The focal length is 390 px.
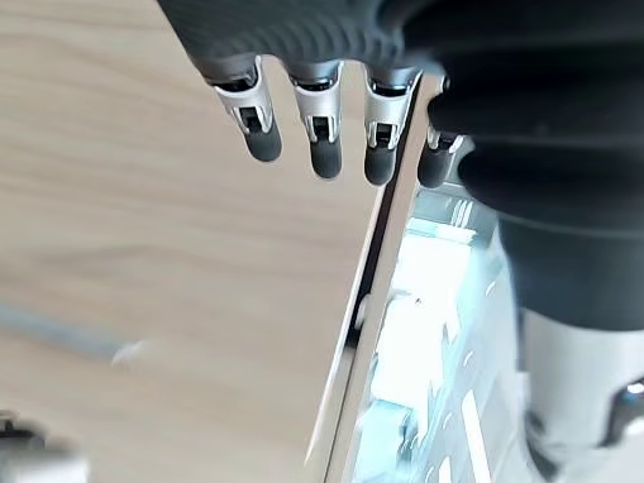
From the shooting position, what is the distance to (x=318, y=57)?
0.09 m

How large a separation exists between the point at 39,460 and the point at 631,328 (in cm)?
27.0

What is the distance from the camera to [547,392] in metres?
0.08

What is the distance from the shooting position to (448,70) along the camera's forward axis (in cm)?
6.4

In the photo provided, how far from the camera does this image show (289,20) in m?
0.08

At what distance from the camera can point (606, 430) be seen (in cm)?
7.1

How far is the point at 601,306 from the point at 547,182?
0.077 feet

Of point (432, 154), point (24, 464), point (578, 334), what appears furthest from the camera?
point (24, 464)

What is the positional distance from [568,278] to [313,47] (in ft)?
0.22

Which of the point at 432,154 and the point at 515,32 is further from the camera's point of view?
the point at 432,154

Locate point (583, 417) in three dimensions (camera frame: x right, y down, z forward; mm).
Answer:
(51, 35, 72)

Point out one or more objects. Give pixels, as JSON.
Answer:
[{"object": "door panel", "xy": [130, 262]}]

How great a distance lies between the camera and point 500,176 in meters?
0.07

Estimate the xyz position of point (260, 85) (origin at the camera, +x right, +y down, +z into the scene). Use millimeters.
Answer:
(-21, -54, 144)

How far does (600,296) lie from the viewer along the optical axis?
6.2 centimetres

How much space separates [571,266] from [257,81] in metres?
0.12

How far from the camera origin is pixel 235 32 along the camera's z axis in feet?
0.29

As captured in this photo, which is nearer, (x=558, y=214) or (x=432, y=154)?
(x=558, y=214)
